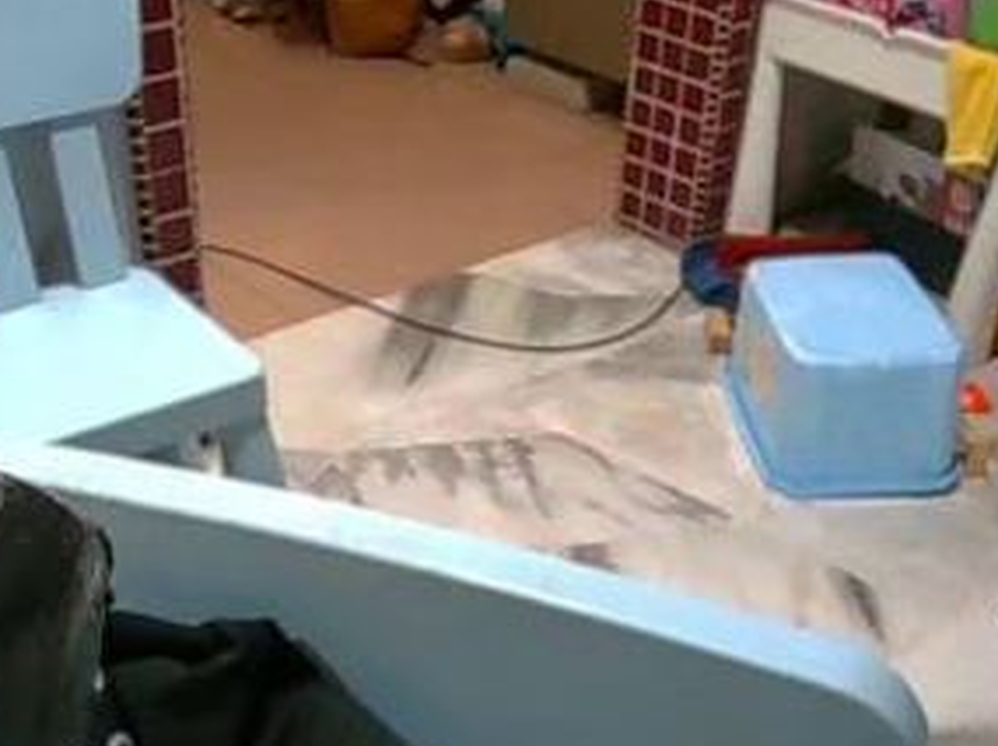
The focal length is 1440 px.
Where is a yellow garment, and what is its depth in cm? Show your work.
Pixel: (985, 78)
Endpoints: (982, 50), (982, 169)
Apparent span = 169 - 50 = 119 px
Real span ≈ 13.7 cm
Distance from the camera = focal length × real span / apparent span = 1440 × 13.7 / 119 = 165.8 cm
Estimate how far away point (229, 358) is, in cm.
127.2
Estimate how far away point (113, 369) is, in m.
1.26
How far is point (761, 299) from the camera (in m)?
1.64
